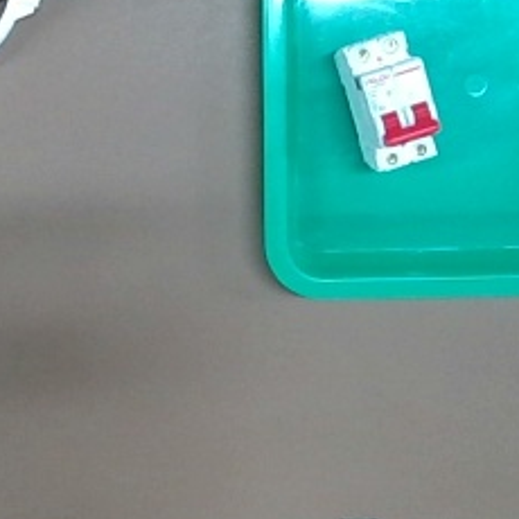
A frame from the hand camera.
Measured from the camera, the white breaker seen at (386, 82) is 493 mm away.
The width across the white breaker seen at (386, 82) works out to 44 mm.
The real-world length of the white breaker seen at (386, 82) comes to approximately 76 mm.
